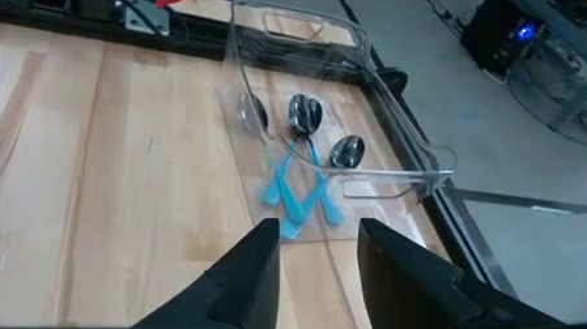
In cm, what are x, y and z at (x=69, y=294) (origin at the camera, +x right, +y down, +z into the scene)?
(-15.1, 8.8, 28.2)

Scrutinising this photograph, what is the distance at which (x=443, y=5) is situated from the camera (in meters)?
4.208

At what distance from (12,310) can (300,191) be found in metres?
0.255

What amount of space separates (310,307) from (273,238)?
10.51 inches

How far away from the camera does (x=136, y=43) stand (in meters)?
0.511

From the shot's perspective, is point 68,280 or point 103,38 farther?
point 103,38

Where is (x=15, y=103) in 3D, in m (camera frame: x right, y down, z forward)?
(-0.257, -0.056, 0.385)

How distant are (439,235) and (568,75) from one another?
3624mm

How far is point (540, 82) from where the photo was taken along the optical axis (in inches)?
135.93

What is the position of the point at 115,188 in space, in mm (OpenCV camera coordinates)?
(-150, 20, 356)

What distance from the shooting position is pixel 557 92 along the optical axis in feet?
10.970

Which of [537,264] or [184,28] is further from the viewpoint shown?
[537,264]

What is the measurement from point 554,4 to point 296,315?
3970 mm

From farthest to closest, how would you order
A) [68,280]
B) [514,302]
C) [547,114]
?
[547,114], [68,280], [514,302]

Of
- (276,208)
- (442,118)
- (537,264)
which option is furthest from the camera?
(442,118)

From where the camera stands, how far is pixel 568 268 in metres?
1.902

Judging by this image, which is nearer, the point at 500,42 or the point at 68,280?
the point at 68,280

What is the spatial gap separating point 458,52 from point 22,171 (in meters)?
3.568

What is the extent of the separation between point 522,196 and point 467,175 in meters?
0.318

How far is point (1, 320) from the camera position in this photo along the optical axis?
25.7 cm

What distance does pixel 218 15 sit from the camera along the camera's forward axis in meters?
0.626

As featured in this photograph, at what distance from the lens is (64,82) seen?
427 mm

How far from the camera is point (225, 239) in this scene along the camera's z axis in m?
0.357
